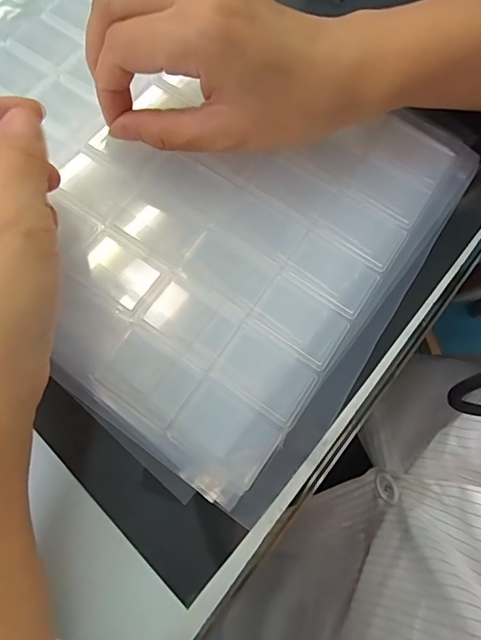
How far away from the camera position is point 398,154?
0.253 m

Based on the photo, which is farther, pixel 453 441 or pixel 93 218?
pixel 453 441

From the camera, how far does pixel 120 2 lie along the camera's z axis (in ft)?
0.583

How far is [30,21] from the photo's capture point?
0.249 m

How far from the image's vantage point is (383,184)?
0.245m

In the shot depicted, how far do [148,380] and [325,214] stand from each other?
0.123 m

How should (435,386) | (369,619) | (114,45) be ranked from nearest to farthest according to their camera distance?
(114,45) → (369,619) → (435,386)

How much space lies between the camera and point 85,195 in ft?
0.737

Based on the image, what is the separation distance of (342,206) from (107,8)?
0.473 ft

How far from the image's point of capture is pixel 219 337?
0.674 feet

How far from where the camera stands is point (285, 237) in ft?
0.743

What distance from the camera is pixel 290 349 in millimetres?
208

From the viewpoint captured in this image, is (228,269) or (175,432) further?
(228,269)

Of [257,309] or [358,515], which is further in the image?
[358,515]

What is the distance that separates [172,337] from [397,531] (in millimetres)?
192

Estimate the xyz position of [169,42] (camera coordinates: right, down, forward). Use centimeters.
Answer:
(-2.9, -11.3, 17.2)

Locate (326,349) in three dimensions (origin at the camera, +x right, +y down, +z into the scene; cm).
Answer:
(3.8, 1.2, 21.1)

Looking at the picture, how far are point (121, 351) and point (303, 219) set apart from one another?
0.371 ft

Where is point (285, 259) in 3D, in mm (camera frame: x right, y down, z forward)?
(21, -31, 223)

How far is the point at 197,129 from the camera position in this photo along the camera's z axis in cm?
20.6

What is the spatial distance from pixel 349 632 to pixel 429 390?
20.1 centimetres

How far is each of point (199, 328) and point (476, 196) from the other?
0.236 meters

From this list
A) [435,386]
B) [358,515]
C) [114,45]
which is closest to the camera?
[114,45]
